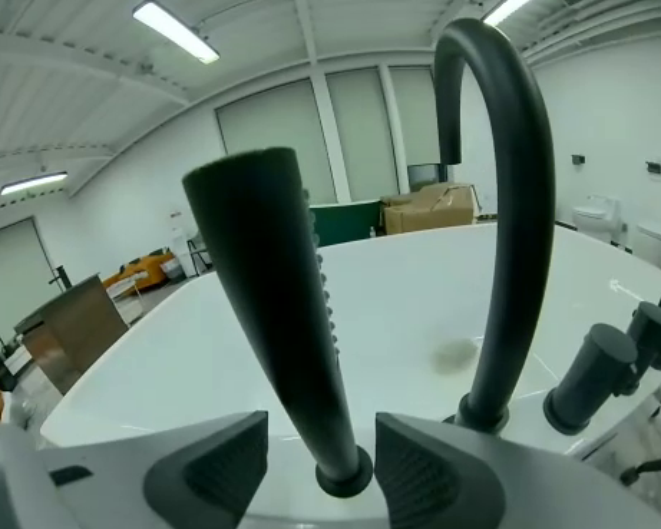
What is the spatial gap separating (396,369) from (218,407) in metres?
0.650

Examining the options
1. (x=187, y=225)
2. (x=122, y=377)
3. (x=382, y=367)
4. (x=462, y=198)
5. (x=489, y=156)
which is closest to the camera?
(x=122, y=377)

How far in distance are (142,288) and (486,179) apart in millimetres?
6134

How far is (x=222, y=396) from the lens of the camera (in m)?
0.612

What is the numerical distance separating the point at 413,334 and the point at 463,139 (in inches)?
138.19

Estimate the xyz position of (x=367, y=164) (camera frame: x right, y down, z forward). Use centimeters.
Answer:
(57.5, -156.4, 330.1)

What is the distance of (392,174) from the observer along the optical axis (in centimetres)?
334.2

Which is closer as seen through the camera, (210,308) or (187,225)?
(210,308)

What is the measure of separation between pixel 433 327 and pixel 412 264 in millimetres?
249

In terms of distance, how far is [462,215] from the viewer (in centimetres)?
194.1

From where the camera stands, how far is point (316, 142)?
3200 millimetres

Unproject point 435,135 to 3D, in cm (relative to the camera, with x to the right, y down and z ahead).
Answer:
(160.7, -205.0, 308.0)

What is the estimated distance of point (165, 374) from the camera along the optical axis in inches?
18.52

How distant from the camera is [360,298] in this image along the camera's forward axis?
2.479ft

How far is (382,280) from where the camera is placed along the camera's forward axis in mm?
745

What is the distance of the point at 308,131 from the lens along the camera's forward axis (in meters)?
3.140

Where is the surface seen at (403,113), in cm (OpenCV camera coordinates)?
(109.6, -230.7, 300.0)

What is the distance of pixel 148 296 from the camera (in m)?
2.909

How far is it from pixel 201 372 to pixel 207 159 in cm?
364.5

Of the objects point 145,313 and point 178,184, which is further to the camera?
point 178,184

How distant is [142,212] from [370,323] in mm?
4638

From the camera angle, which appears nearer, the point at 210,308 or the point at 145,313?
the point at 210,308

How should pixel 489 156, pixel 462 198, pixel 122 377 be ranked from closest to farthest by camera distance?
pixel 122 377
pixel 462 198
pixel 489 156
